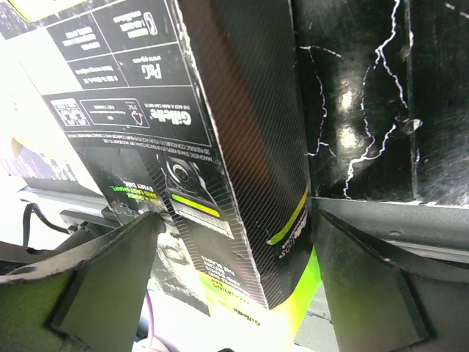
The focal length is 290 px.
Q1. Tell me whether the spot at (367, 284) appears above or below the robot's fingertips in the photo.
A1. below

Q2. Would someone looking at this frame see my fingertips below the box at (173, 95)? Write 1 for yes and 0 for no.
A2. 1

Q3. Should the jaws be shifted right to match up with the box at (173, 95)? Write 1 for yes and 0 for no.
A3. 0

